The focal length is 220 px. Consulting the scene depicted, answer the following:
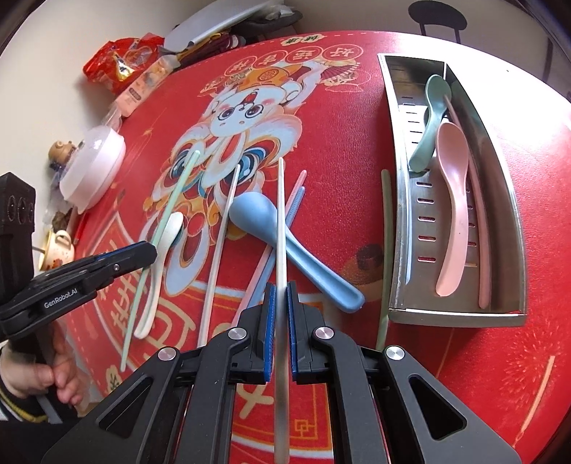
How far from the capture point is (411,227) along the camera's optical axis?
0.15 meters

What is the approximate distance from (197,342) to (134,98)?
812mm

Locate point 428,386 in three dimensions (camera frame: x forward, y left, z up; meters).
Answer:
(0.045, -0.044, -0.046)

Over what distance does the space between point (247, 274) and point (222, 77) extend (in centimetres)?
42.0

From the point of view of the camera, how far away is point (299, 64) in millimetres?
301

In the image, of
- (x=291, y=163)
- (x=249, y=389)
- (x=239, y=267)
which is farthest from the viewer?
(x=291, y=163)

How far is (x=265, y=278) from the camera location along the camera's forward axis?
0.17 meters

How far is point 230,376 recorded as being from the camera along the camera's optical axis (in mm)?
62

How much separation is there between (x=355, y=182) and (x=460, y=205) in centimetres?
9.0

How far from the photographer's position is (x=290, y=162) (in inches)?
8.46

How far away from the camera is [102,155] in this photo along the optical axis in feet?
1.06

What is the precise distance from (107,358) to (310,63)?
54.8cm

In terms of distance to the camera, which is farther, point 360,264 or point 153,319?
point 153,319

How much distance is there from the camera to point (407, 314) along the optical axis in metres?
0.10

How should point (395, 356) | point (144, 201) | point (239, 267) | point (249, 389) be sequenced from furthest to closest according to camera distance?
point (144, 201) → point (239, 267) → point (249, 389) → point (395, 356)

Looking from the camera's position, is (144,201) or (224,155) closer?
(224,155)

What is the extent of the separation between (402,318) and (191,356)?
0.323 ft

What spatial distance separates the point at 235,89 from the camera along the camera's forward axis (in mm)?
329

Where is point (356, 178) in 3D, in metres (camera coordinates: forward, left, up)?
(0.184, -0.061, 0.047)

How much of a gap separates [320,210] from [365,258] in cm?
5.5

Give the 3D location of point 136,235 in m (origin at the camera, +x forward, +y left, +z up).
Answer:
(0.262, 0.207, -0.003)

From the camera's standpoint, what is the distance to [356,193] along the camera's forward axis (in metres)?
0.18

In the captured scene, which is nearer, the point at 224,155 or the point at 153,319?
the point at 153,319
